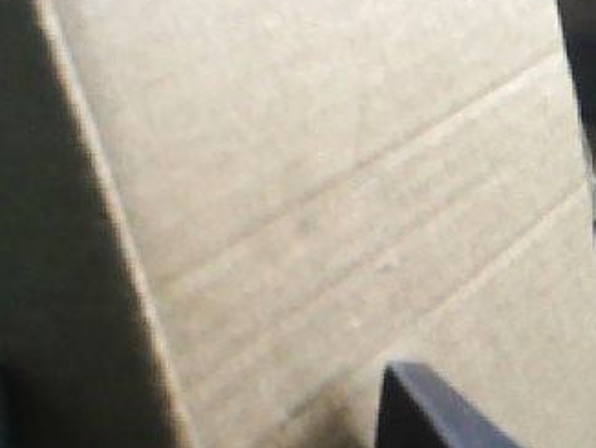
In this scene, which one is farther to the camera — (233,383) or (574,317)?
(574,317)

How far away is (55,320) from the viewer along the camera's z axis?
0.11 m

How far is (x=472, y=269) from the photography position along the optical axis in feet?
0.54

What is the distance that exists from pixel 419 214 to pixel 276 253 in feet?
0.12

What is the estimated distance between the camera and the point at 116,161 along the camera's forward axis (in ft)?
0.32

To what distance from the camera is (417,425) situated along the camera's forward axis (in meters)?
0.10

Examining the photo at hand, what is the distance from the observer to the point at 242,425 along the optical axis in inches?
4.47

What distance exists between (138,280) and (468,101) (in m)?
0.09

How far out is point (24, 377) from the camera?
0.11m

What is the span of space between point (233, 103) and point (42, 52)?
0.095 ft

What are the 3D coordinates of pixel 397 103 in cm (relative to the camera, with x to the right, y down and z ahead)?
(1.6, -1.9, 14.7)

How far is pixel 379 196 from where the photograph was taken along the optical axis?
141 millimetres

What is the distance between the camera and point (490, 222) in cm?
17.0

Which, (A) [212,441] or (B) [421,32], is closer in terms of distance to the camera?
(A) [212,441]

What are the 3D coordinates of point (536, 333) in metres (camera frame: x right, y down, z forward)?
(0.046, 0.021, 0.184)

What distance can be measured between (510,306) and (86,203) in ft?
0.33

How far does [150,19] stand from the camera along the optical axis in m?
0.10

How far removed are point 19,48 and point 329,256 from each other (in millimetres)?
55

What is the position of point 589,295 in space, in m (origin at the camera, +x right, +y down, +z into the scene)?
(0.062, 0.015, 0.206)

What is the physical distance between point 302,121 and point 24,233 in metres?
0.04

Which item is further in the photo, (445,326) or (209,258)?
(445,326)
